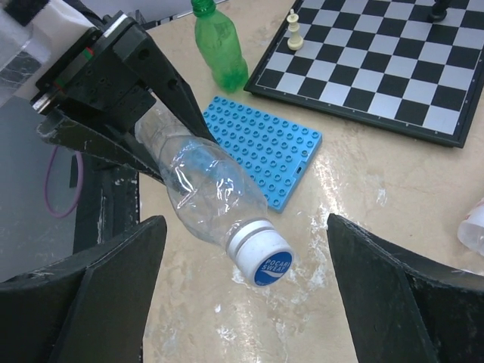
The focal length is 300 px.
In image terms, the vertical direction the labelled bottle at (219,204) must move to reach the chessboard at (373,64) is up.
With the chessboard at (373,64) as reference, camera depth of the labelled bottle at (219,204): closer.
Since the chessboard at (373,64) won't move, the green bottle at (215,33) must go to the right in the image to meet it.
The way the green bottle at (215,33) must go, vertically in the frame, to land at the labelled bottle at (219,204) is down.
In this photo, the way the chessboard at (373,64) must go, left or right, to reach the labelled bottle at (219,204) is left.
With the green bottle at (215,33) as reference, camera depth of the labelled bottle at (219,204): closer.
